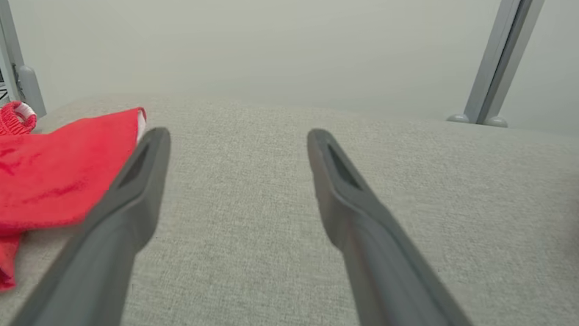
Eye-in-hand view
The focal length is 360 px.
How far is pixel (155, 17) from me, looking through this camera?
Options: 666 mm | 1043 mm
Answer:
666 mm
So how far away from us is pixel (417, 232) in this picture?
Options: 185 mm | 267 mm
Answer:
267 mm
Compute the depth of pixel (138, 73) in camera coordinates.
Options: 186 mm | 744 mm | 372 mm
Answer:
744 mm
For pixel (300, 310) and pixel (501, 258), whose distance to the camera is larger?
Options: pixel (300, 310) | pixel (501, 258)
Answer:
pixel (501, 258)
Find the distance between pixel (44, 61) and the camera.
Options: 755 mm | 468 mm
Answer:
755 mm
